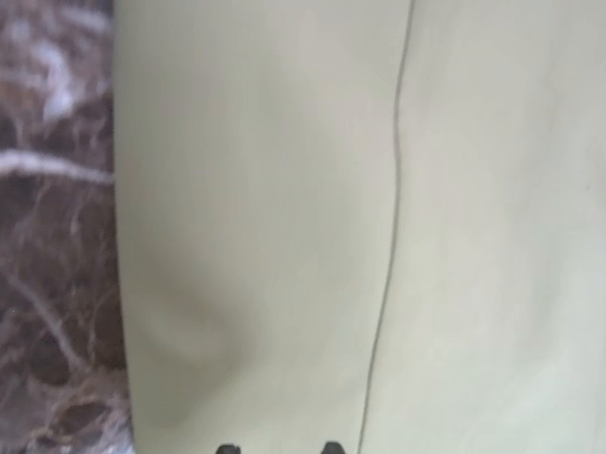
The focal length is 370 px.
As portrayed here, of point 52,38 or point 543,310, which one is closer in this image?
point 52,38

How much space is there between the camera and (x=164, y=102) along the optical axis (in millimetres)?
117

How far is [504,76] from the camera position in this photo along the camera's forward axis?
0.493 feet

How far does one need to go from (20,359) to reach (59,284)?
0.022m

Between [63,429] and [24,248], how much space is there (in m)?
0.051

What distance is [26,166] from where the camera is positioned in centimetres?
10.1

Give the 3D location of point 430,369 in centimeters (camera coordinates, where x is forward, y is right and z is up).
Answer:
(13.9, 4.7, -5.0)

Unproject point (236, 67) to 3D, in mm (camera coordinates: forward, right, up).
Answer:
(122, -22, 47)

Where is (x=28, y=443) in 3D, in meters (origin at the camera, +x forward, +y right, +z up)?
(0.099, -0.080, -0.059)

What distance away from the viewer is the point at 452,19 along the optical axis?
14.1 cm

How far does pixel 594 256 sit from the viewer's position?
177 millimetres

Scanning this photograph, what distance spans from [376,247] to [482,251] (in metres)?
0.046

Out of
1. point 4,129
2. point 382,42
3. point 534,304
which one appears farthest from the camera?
point 534,304

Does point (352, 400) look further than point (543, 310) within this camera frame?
No

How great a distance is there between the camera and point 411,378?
137 mm

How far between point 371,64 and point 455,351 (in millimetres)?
101

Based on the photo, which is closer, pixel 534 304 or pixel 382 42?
pixel 382 42

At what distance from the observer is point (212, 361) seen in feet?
0.395

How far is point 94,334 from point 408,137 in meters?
0.117

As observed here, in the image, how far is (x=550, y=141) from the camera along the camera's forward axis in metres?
0.161

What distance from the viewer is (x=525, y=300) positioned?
15.7 centimetres

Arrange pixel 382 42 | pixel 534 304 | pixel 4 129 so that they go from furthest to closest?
pixel 534 304
pixel 382 42
pixel 4 129

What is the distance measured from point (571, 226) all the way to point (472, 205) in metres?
0.058
